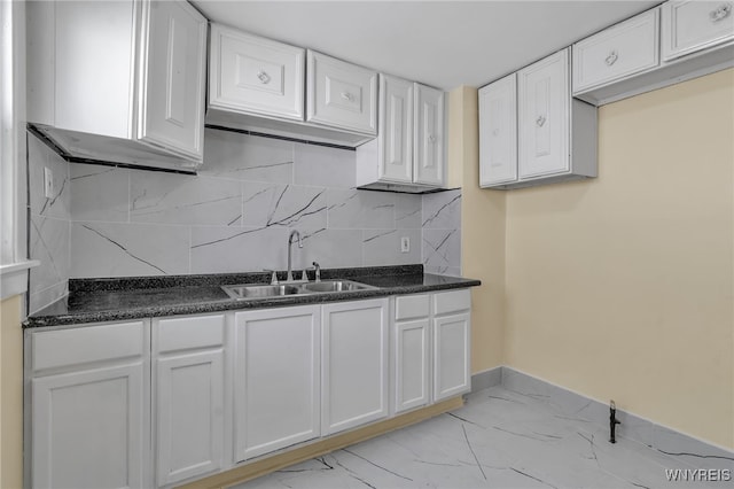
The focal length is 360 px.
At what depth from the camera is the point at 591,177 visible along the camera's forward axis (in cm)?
224

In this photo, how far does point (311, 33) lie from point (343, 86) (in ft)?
1.15

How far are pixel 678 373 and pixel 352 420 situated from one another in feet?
5.73

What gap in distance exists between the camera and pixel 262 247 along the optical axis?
228 cm

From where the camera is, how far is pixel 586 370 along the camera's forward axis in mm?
2332

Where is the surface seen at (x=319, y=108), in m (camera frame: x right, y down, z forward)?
(-0.28, -0.81, 2.13)

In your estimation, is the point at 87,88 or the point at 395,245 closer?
the point at 87,88

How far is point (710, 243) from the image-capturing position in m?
1.79

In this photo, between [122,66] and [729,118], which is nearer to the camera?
[122,66]

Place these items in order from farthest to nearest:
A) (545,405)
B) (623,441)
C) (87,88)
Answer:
(545,405) > (623,441) > (87,88)

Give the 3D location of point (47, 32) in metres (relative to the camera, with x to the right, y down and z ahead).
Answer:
(-1.17, -0.77, 1.31)

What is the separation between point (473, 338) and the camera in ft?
8.87

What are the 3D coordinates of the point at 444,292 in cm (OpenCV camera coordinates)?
(49, 30, 229)

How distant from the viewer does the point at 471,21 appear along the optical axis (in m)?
1.87

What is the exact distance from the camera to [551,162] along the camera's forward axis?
87.0 inches

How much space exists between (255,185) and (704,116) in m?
2.46

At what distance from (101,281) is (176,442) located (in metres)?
0.91

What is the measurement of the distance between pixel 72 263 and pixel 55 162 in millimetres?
507

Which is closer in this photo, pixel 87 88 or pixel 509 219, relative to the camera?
pixel 87 88

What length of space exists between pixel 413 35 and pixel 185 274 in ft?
6.08

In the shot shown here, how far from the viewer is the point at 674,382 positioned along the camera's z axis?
1.92 m

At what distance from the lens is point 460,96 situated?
264 centimetres

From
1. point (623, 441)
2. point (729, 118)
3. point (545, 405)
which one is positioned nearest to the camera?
point (729, 118)
